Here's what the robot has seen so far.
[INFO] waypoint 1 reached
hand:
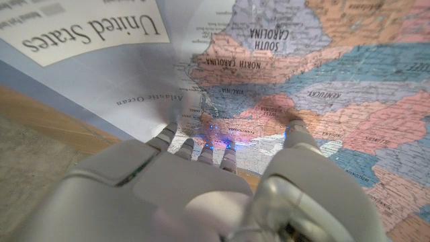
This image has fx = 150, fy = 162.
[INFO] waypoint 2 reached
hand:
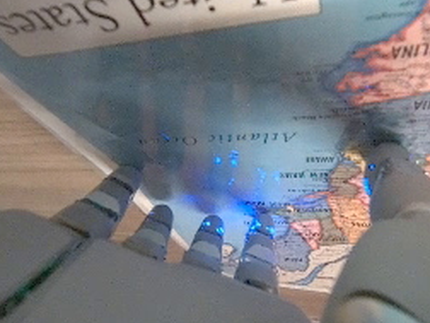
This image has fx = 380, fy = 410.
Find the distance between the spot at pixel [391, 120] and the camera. 0.115 m
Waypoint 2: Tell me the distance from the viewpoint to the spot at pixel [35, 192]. 0.254 m
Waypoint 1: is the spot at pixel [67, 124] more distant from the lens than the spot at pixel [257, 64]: yes
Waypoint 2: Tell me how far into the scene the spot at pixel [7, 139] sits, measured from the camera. 0.196 m
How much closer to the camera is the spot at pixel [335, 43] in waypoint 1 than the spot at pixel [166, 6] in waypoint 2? 0.032 m
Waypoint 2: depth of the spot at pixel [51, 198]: 0.261 m
